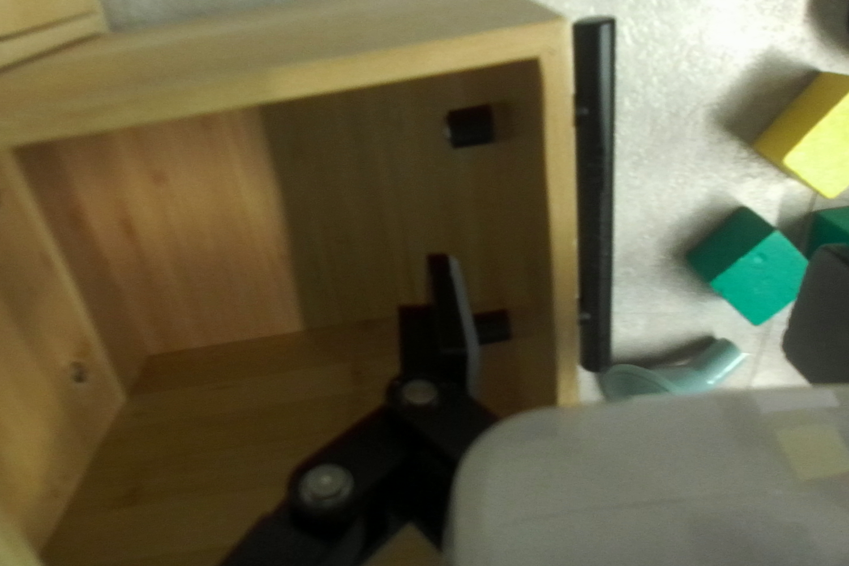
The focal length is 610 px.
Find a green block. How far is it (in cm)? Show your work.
Location: (746, 259)
Opposite edges: (722, 295), (783, 235)
Size in the image = sqrt((783 - 722)^2 + (295 - 235)^2) = 86 px
Physical size: about 3.6 cm
Depth = focal length * physical size / size in the image = 610 * 3.6 / 86 = 25.5 cm
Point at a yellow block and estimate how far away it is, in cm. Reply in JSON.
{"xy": [840, 125], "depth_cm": 23.9}
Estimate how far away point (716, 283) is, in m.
0.281
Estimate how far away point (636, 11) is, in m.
0.249
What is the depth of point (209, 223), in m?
0.274
